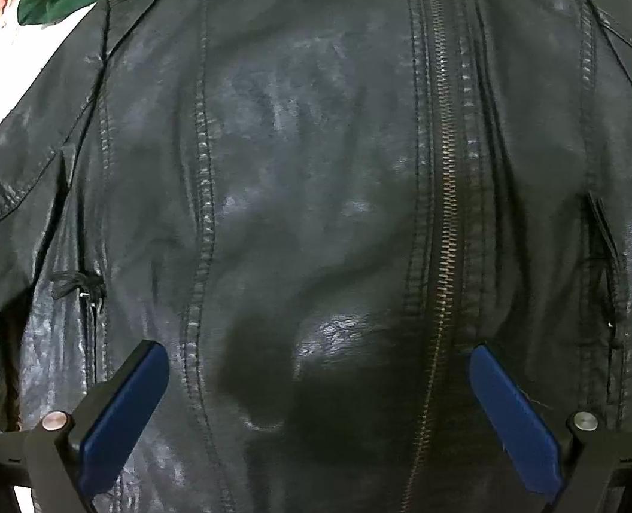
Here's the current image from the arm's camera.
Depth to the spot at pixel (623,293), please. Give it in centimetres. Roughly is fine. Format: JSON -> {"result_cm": 12}
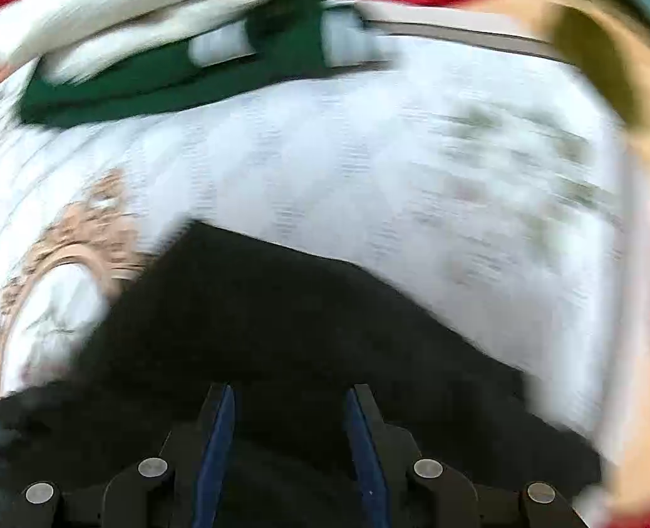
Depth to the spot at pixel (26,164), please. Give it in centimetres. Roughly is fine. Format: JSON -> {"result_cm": 29}
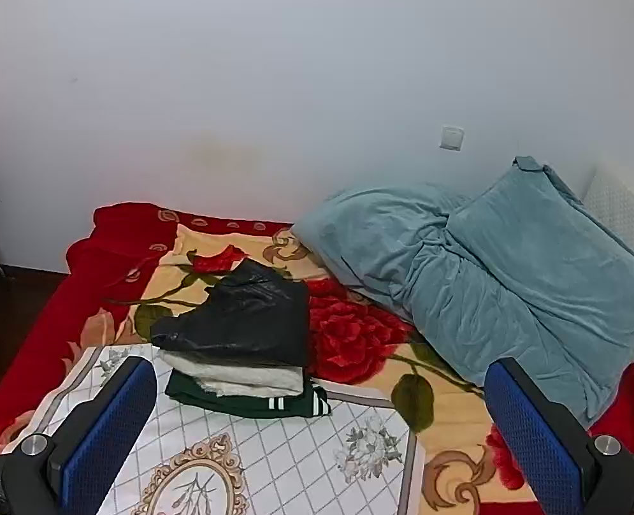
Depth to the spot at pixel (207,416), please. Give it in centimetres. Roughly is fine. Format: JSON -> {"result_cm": 78}
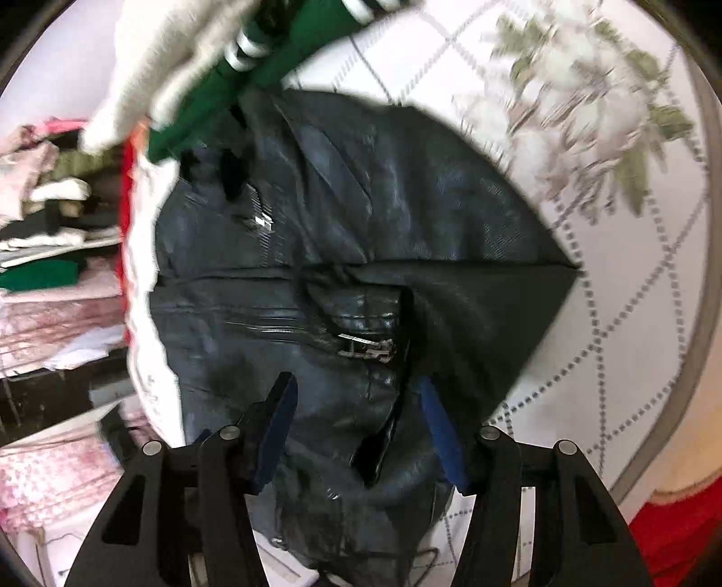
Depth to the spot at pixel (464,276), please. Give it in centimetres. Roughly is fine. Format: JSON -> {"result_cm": 13}
